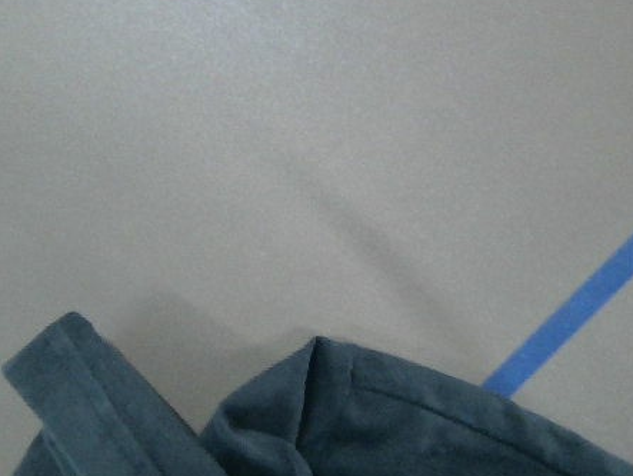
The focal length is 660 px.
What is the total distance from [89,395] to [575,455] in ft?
0.529

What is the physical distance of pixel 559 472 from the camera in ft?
0.707

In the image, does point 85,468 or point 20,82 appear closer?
point 85,468

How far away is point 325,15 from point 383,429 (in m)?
0.145

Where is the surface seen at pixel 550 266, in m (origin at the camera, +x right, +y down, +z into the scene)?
(0.080, 0.010, 0.228)

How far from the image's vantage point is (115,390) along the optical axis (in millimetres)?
219

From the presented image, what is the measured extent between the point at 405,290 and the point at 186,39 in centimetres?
11.9

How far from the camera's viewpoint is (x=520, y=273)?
0.228 meters

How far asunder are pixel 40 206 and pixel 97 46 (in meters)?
0.061

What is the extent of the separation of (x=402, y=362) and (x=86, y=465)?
0.363ft

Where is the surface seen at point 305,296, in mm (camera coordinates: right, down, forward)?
(-4, 20, 230)

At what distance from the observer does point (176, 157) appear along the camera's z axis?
23.5cm

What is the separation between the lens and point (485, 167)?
0.231m

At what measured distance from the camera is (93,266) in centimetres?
23.3

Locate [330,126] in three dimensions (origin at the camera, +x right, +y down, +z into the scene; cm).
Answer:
(0.5, -3.9, 23.4)

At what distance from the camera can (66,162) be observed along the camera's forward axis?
236mm

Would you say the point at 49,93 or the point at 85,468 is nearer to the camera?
the point at 85,468

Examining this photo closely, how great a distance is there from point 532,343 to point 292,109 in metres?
0.116

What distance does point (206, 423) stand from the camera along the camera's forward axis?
0.734 feet

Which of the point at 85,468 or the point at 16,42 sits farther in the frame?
the point at 16,42

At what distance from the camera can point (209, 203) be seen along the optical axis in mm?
233
